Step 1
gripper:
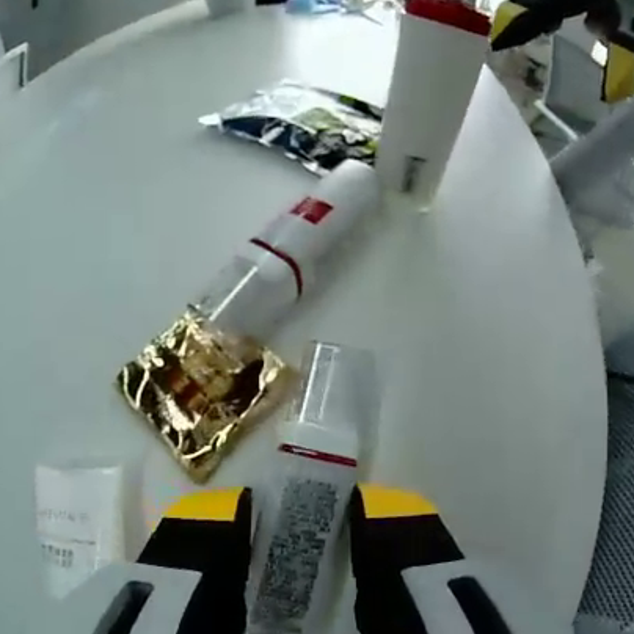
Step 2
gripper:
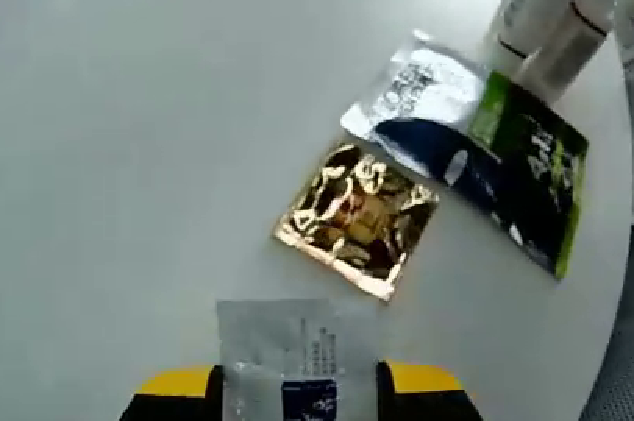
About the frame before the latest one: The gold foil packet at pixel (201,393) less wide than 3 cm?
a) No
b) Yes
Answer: a)
